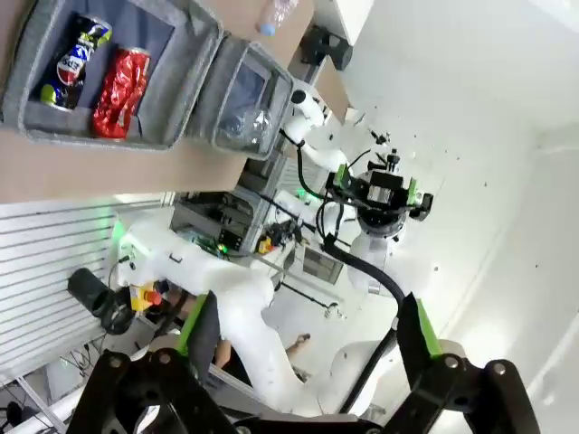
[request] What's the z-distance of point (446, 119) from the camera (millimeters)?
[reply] 3129 millimeters
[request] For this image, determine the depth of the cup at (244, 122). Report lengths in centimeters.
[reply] 80.2 centimeters
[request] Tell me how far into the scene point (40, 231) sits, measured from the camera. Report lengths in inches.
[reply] 20.1 inches
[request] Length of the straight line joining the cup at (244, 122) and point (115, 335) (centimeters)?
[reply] 78.5 centimeters
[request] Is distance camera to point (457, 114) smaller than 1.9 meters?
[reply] Nope
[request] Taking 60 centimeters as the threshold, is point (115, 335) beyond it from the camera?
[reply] Yep
